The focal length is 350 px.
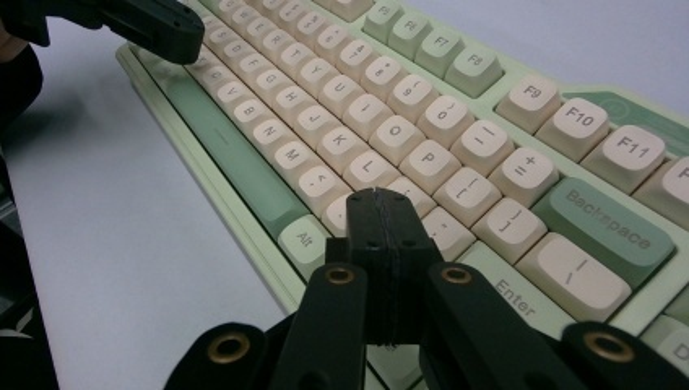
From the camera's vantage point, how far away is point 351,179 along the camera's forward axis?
0.461 ft

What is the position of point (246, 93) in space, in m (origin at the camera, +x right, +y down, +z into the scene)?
(-0.049, -0.052, 0.177)

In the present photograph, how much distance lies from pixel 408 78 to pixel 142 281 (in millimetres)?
154

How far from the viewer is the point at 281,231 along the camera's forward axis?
0.136 metres

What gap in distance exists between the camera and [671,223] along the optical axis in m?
0.111

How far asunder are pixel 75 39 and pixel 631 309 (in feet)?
1.303

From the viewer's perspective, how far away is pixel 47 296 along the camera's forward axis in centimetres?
17.1

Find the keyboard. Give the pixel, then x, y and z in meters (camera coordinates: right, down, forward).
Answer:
(454, 122), at (0.043, -0.029, 0.138)

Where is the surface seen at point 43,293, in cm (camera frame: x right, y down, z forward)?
(-14.7, 4.8, 17.2)

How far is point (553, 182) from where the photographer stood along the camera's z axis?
12.1 cm

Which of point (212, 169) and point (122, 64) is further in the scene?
point (122, 64)

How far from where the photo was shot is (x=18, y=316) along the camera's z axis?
0.337m

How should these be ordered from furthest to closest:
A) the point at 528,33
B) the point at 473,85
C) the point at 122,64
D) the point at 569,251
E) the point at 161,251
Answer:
the point at 122,64 > the point at 528,33 > the point at 161,251 > the point at 473,85 > the point at 569,251

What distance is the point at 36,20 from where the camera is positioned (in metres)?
0.163

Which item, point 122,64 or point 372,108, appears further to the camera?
point 122,64

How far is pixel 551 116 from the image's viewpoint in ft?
0.430

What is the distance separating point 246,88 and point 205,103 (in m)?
0.022

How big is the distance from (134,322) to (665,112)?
0.231m
